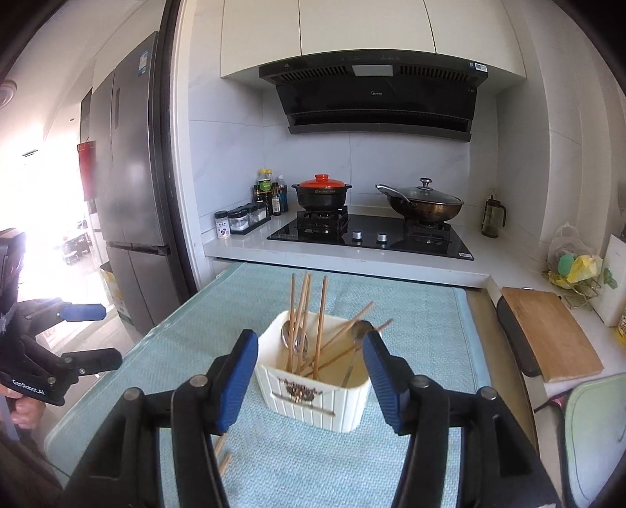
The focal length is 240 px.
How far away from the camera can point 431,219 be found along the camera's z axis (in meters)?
0.763

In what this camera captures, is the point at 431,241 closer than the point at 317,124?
Yes

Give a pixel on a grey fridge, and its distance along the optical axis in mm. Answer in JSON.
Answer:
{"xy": [129, 175], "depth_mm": 826}

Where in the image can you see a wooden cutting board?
(547, 333)

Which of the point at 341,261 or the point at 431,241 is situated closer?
the point at 341,261

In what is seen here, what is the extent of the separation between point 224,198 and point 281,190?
346mm

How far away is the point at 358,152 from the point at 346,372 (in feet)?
3.517

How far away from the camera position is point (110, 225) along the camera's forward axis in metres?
1.068

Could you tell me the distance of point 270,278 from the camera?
0.742 metres

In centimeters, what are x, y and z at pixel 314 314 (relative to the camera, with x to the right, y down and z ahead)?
(0.8, 7.0, 37.9)

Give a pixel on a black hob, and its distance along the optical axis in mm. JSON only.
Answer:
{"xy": [371, 234], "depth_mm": 891}

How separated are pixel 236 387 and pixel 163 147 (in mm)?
923

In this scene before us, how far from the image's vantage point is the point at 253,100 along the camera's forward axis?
3.316 ft

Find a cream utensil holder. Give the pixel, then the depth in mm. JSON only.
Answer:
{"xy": [313, 394], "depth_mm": 268}

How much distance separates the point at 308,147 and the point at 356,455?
127.5 centimetres

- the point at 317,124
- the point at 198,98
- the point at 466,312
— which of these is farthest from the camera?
the point at 317,124

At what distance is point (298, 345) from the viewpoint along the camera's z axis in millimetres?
376

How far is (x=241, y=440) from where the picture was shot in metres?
0.290

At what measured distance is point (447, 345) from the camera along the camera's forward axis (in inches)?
17.37

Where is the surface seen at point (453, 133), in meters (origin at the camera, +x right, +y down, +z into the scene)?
(0.647, -0.616, 0.807)

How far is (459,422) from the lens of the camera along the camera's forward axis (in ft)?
0.199
